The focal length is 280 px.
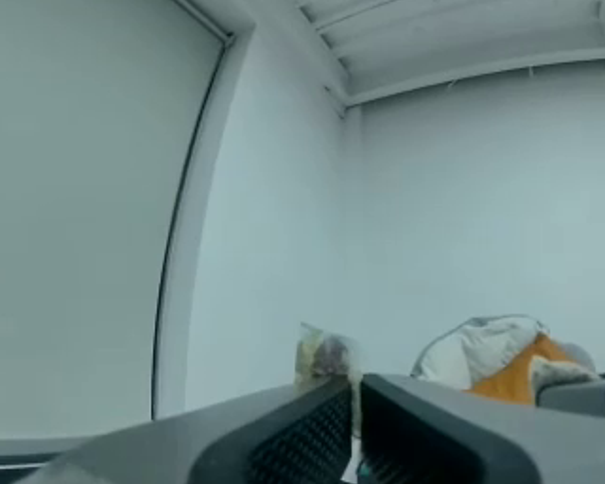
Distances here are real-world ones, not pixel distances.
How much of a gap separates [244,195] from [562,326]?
1.748 meters

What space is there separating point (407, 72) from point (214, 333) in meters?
2.001

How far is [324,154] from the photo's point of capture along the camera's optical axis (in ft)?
6.091

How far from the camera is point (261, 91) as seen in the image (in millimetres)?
1385

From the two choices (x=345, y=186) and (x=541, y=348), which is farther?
(x=345, y=186)

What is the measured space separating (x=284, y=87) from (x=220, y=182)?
2.578 feet

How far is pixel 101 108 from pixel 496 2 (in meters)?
2.129

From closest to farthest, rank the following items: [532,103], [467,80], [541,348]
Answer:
[541,348], [532,103], [467,80]

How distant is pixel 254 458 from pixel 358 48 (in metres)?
2.236

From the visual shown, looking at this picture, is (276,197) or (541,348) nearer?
(541,348)

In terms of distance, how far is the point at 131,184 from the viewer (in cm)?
105.7

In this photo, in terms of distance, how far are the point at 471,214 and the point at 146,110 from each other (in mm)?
1771

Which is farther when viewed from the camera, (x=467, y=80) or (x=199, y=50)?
(x=467, y=80)

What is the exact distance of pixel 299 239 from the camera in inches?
62.56

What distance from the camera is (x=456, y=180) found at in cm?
158.4

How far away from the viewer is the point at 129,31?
0.992 metres

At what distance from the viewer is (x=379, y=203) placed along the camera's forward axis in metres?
1.847

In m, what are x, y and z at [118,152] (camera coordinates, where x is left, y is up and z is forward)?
(0.728, 0.339, 1.010)

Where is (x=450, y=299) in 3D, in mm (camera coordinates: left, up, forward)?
(-837, -341, 1477)

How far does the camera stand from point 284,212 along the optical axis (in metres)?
1.497

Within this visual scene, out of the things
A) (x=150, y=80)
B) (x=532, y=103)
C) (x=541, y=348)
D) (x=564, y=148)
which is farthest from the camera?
(x=532, y=103)

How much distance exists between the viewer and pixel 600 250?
3.440 feet

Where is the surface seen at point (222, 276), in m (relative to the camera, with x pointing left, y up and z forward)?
(0.325, -0.142, 1.149)
